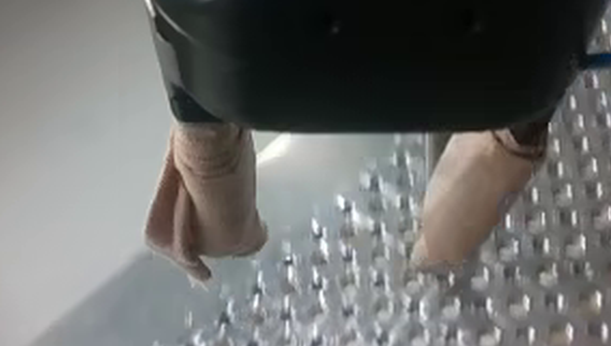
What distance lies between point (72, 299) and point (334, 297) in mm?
958

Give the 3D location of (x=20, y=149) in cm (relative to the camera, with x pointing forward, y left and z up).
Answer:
(139.0, 60.3, 5.0)

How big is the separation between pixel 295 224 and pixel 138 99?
1172 mm

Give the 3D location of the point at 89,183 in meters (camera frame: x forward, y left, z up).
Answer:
(1.298, 0.428, -0.022)

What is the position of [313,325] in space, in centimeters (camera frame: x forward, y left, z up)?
(28.5, -0.3, -6.7)

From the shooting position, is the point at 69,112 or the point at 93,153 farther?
the point at 69,112

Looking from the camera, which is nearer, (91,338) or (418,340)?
(418,340)

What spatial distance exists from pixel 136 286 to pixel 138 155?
41.09 inches

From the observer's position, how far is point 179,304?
303 millimetres

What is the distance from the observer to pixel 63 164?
134.3cm

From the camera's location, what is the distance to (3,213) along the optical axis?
1.290m

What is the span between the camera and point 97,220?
48.78 inches

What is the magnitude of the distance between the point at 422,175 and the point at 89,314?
0.175 meters

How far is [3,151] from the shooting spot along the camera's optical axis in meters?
1.394

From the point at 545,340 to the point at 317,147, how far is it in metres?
0.149

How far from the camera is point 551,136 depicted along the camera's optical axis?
1.071ft

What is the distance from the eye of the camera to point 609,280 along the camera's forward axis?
0.274m

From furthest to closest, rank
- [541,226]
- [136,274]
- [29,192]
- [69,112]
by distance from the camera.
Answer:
[69,112]
[29,192]
[136,274]
[541,226]

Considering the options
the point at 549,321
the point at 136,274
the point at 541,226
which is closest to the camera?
the point at 549,321

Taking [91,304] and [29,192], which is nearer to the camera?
[91,304]

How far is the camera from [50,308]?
1.140m

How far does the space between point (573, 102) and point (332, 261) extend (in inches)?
5.93

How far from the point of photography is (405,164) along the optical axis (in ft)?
1.087
